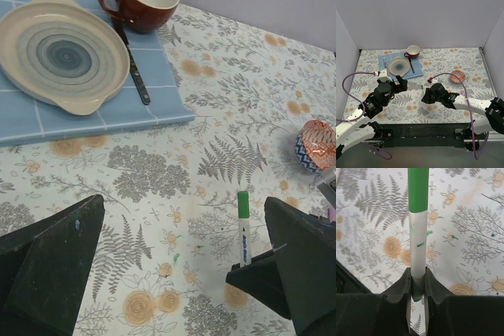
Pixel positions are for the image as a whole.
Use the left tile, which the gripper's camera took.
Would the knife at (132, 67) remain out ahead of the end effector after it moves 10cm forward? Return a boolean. True
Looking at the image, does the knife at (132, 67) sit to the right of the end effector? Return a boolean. False
